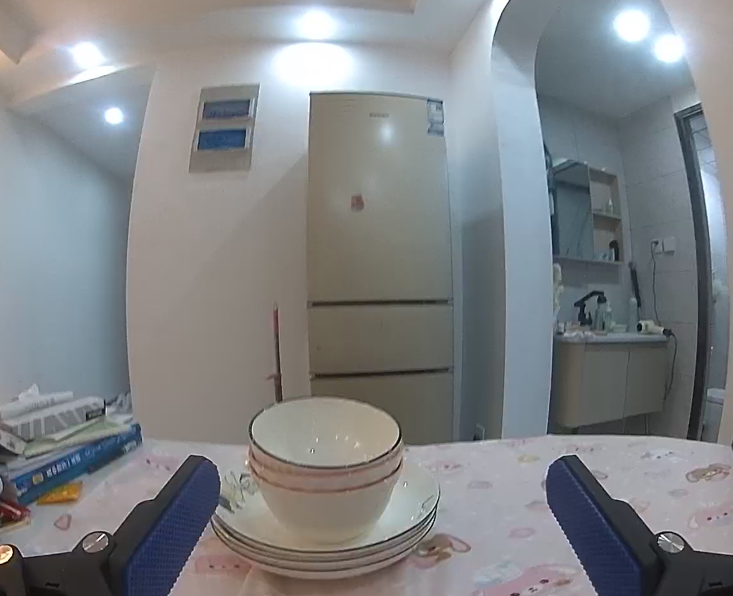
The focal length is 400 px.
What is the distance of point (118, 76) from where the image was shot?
179.7cm

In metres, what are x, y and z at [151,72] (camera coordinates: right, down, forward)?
(-1.306, -1.411, 1.853)

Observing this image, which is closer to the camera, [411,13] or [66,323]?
[411,13]

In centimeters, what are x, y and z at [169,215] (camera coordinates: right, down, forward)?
(-97.0, -43.1, 174.9)

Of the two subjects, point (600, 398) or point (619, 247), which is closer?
point (600, 398)

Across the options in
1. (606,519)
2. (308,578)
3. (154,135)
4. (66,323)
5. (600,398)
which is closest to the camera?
(606,519)

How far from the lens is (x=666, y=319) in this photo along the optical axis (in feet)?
5.981

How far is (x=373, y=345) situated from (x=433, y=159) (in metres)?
0.732

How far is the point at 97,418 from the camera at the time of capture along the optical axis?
1.577ft

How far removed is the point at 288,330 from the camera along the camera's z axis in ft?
5.365

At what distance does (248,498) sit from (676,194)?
8.263 ft

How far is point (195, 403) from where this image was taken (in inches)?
67.49

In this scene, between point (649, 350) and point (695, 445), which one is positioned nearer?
point (695, 445)

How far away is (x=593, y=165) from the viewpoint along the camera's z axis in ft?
6.953

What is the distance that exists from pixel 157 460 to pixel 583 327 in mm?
1992

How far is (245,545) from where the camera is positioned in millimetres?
228

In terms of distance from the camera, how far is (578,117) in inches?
83.89

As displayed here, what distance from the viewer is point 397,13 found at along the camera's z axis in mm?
1670

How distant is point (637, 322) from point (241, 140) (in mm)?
2425

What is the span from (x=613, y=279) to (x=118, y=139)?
152.32 inches

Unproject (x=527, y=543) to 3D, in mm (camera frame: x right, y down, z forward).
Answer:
(142, 213, 277)

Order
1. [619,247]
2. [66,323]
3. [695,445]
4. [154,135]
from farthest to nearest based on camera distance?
[66,323] → [619,247] → [154,135] → [695,445]

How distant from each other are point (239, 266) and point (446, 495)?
1.593 meters
